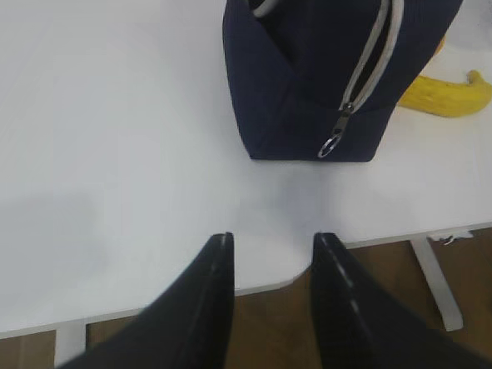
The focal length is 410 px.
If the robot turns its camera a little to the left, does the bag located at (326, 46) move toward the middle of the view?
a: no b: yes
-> a
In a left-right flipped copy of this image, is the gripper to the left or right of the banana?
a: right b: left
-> a
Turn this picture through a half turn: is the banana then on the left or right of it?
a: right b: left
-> b
